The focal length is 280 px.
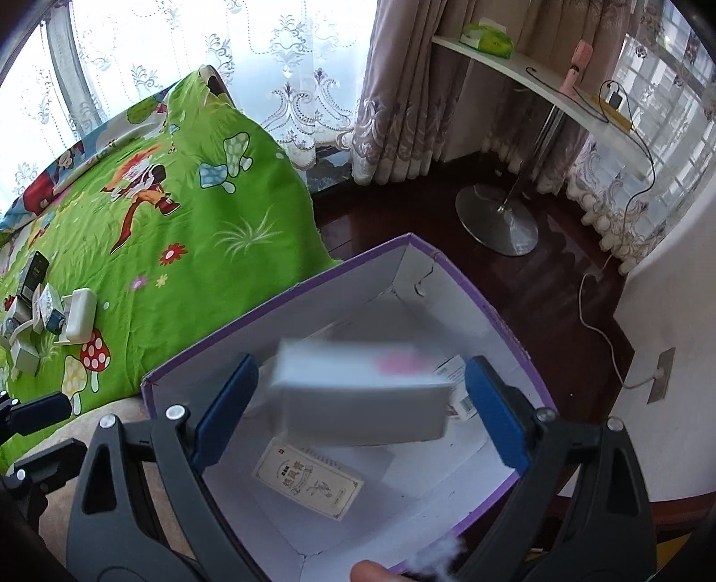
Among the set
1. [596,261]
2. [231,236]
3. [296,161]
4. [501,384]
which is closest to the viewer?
[501,384]

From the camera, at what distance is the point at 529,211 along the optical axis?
118.0cm

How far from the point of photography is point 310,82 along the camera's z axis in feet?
2.29

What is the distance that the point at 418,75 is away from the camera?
653 mm

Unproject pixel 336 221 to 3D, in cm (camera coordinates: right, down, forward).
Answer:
(-9.8, -22.1, 104.1)

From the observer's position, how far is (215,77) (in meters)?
0.27

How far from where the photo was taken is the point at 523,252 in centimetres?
104.4

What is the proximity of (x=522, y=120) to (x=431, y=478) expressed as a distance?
1.43 m

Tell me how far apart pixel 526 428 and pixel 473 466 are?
9.63 inches

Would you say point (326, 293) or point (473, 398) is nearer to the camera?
point (473, 398)

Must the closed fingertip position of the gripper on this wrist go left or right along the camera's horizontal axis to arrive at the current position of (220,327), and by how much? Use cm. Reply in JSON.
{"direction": "left", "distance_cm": 12.3}

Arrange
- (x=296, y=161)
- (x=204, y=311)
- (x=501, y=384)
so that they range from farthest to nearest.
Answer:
1. (x=296, y=161)
2. (x=204, y=311)
3. (x=501, y=384)

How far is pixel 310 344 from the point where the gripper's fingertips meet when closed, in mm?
178

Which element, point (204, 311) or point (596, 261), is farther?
point (596, 261)

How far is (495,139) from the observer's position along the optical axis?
119.8 cm

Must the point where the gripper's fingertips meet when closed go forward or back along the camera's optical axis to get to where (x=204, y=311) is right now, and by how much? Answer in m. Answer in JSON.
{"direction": "forward", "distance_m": 0.089}

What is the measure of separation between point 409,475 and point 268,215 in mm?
319

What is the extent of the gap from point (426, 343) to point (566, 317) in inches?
38.78

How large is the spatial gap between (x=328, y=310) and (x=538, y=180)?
139.3 centimetres

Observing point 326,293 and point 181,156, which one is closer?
point 326,293

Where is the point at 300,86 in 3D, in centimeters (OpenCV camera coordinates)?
(-19.3, -60.5, 69.7)

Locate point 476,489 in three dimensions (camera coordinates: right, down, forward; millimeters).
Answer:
(105, 192, 181)

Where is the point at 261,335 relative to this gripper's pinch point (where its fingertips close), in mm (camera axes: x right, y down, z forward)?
(-95, 16, 112)

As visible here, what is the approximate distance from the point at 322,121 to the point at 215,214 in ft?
2.69

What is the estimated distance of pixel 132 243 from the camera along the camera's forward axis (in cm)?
25.0

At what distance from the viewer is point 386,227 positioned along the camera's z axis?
1.05 m

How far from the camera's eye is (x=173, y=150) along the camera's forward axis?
345 mm
